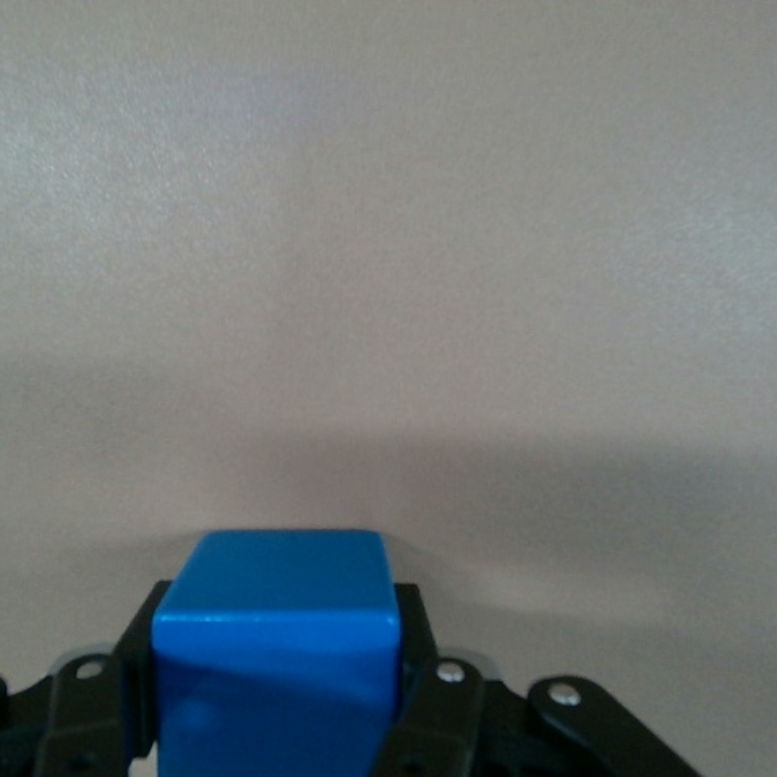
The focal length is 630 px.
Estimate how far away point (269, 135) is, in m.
0.157
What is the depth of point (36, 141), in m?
0.159
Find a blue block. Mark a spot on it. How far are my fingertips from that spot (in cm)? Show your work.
Where the fingertips would meet: at (291, 619), depth ≈ 16.4 cm
Blue block: at (275, 627), depth ≈ 12.2 cm
Ahead = object depth - fingertip depth = 12.2 - 16.4 = -4.2 cm
Right of the fingertips ≈ 0.0 cm
Down from the fingertips ≈ -1.4 cm
Straight-line distance = √(ahead² + right² + down²) = √((-4.2)² + 0.0² + (-1.4)²) = 4.4 cm
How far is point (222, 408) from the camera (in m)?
0.165
